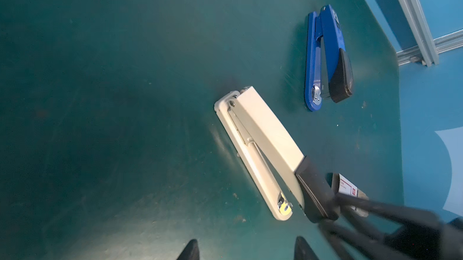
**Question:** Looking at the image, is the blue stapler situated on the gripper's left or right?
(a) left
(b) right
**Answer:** (b) right

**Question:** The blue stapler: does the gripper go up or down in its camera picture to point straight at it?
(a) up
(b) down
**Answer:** (a) up

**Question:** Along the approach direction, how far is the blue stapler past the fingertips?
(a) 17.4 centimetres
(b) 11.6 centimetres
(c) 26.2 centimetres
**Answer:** (c) 26.2 centimetres

